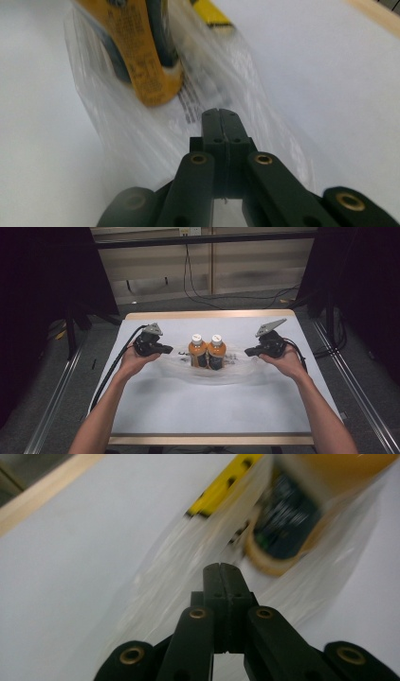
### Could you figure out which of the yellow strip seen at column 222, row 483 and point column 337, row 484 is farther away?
The yellow strip seen at column 222, row 483 is deeper.

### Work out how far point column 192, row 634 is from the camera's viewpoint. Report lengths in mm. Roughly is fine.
Point column 192, row 634 sits about 62 mm away.

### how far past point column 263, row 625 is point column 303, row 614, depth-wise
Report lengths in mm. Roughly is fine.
I'd say 117 mm.

